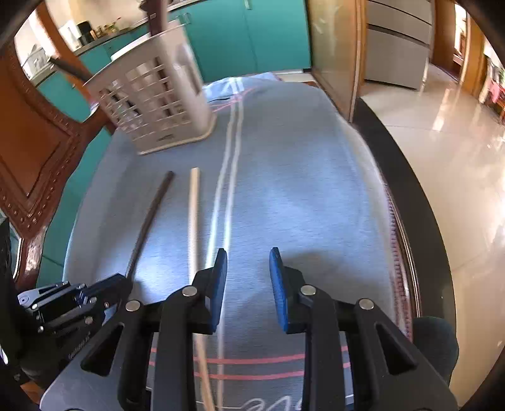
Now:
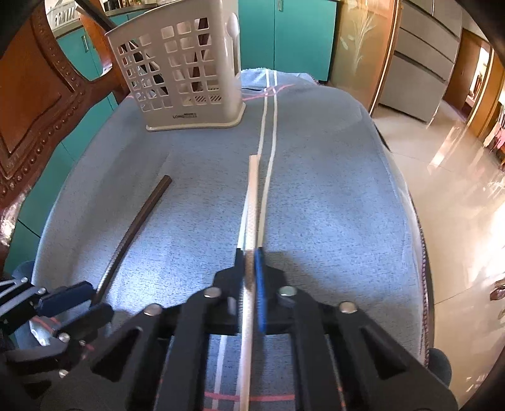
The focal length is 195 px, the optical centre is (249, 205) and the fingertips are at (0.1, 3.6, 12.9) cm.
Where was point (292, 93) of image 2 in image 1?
[254, 96]
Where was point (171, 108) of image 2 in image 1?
[153, 133]
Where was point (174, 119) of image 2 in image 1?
[158, 142]
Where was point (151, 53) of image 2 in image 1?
[125, 93]
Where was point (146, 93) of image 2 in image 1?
[130, 125]
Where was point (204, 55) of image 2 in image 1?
[167, 86]
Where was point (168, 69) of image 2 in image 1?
[141, 104]
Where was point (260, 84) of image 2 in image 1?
[228, 93]
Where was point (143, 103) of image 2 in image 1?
[130, 134]
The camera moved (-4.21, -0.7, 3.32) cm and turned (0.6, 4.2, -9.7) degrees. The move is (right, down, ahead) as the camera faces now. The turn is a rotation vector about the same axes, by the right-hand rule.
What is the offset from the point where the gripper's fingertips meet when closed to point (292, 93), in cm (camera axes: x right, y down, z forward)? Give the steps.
Match in image 1: (254, 96)
Lens distortion: too large to triangulate
Depth ≈ 22.2 cm
Right of the camera ≈ 5.6 cm
Down from the camera ≈ -14.7 cm
From the fingertips = (right, down, depth) - fingertips = (5.6, -14.7, 22.2) - (0.1, 3.6, 12.9) = (5.5, -18.3, 9.3) cm
Would the fingertips close on that exact spot? no
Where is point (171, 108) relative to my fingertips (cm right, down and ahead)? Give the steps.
Match in image 1: (153, 133)
Lens distortion: too large to triangulate
Depth ≈ 20.0 cm
Right of the camera ≈ -9.4 cm
Down from the camera ≈ -11.7 cm
From the fingertips = (right, down, depth) - fingertips = (-9.4, -11.7, 20.0) - (0.1, 3.6, 12.9) = (-9.5, -15.3, 7.1) cm
Would the fingertips close on that exact spot? no
